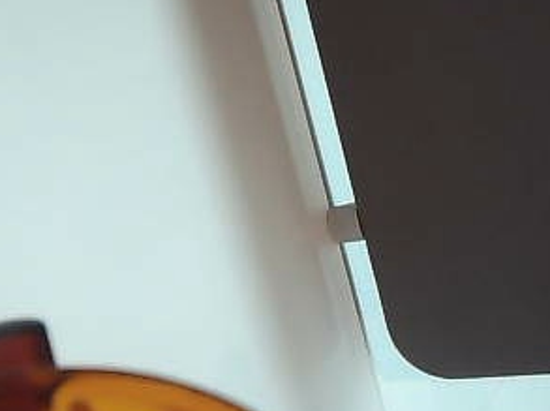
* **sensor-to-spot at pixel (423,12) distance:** 0.47 m
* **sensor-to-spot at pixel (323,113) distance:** 0.55 m
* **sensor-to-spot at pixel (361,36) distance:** 0.49 m
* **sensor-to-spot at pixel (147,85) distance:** 0.40 m
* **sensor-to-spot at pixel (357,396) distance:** 0.53 m
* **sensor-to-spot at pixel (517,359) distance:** 0.49 m
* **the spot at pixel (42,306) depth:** 0.31 m
